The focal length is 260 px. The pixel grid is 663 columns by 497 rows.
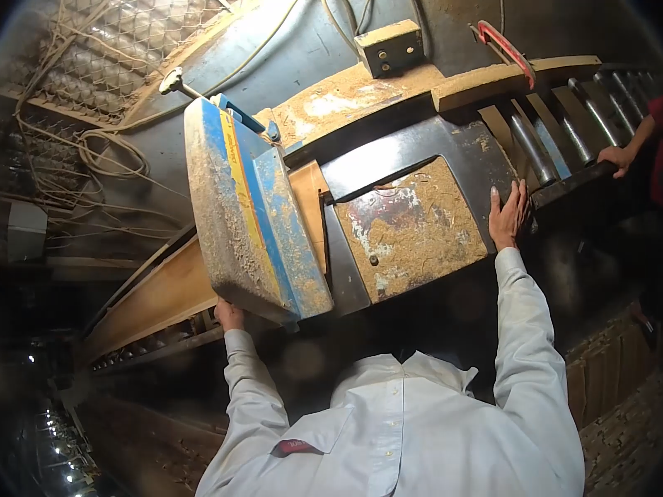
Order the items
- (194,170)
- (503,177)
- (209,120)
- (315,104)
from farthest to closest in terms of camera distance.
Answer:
(315,104)
(503,177)
(209,120)
(194,170)

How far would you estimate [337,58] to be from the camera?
83.2 centimetres

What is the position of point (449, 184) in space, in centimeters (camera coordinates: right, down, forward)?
(28.4, -15.5, 55.5)

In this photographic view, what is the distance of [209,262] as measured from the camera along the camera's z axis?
1.158ft

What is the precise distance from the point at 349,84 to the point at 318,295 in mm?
617

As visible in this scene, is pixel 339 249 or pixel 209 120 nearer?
pixel 209 120

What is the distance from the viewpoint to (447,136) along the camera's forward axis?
54.6cm

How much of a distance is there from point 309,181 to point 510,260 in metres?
0.497

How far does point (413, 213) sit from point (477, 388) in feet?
1.643

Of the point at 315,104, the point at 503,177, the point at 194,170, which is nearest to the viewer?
the point at 194,170

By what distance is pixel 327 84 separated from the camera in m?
0.670

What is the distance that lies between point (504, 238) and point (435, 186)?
20.8 cm

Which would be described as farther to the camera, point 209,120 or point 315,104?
point 315,104

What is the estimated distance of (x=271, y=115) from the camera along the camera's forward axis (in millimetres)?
711

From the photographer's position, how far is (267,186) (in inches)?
20.73

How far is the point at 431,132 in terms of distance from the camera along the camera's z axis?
22.16 inches

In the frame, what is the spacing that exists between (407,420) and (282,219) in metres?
0.427

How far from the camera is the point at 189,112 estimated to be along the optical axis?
0.400 meters

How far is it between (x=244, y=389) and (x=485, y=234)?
24.27 inches

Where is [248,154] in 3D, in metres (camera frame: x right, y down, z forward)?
(-0.188, -0.214, 0.532)

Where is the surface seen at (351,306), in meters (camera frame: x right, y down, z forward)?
(0.048, 0.139, 0.596)

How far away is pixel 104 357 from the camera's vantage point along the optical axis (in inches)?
39.21

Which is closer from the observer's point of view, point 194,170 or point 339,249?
point 194,170
